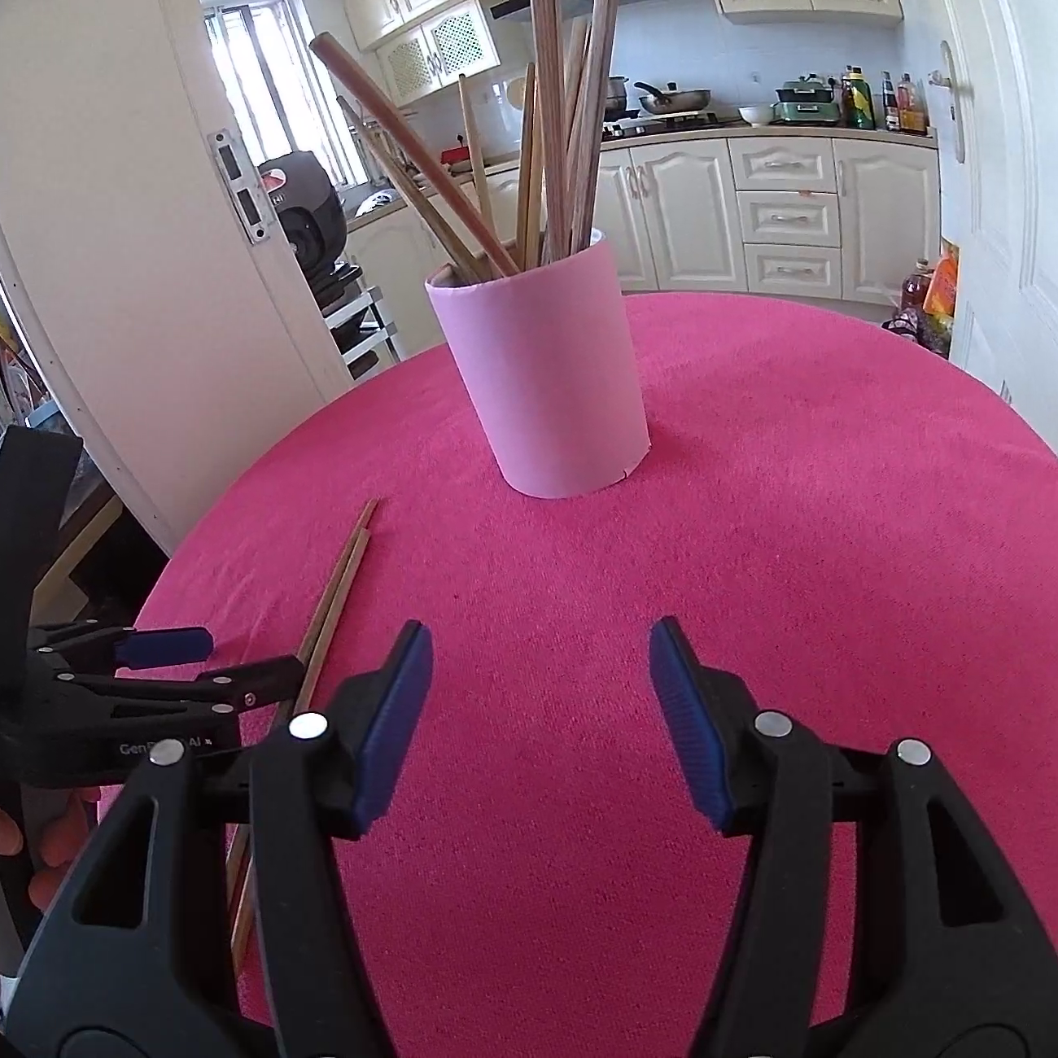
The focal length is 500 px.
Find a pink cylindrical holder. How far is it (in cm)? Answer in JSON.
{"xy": [539, 343], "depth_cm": 18.5}
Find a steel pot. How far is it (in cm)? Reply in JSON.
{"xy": [671, 101], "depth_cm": 153.2}
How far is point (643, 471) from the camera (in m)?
0.240
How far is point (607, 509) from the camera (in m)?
0.228
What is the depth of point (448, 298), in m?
0.181
